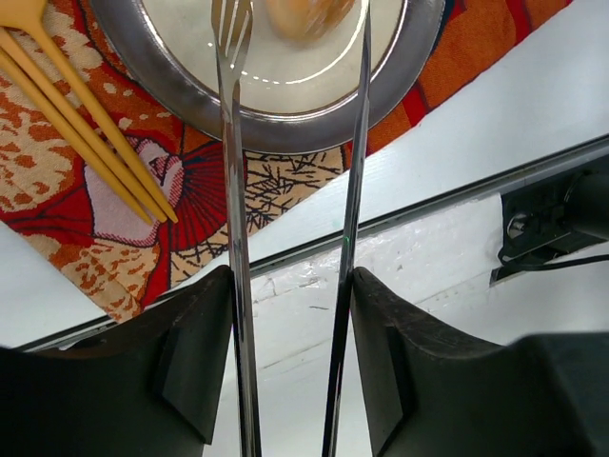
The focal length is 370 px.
Does the bread near (301, 21) lie closer than 39 cm to the tips of the claw?
Options: Yes | No
Yes
